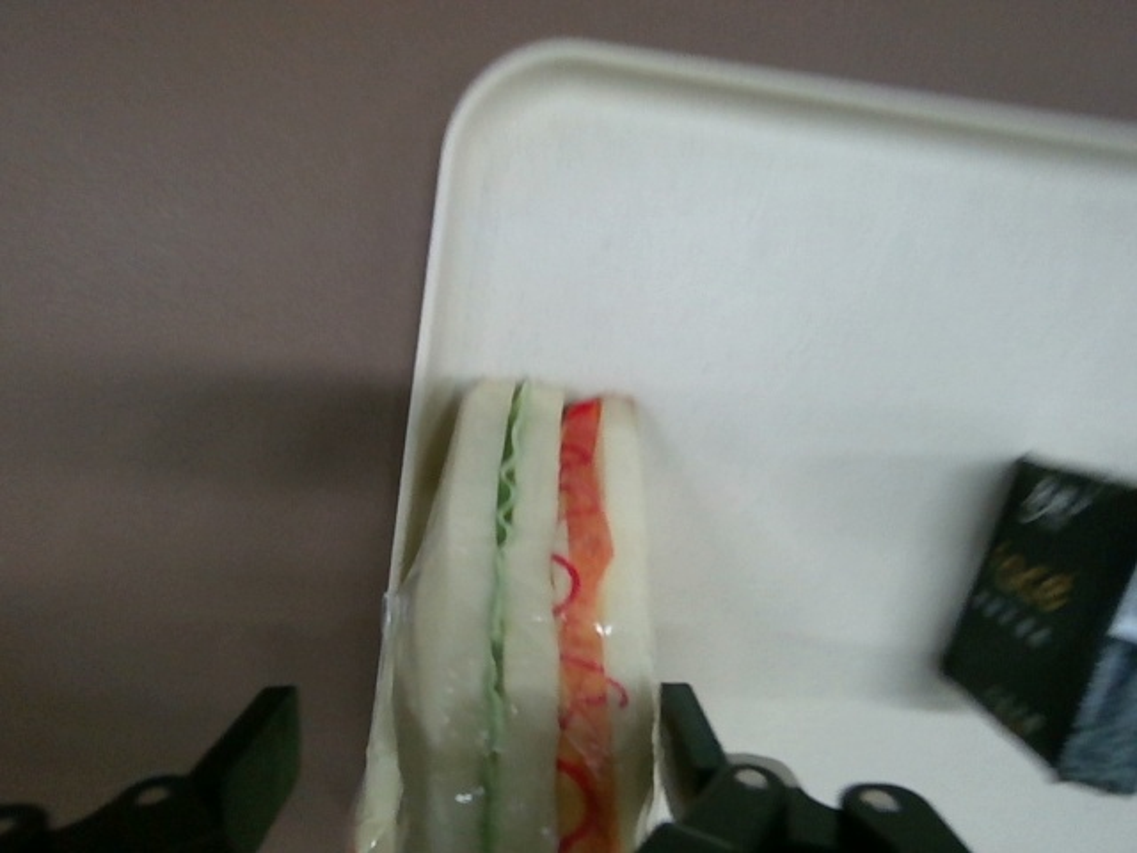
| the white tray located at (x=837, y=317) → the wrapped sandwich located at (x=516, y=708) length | 14.6 cm |
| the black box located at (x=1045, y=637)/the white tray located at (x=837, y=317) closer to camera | the black box |
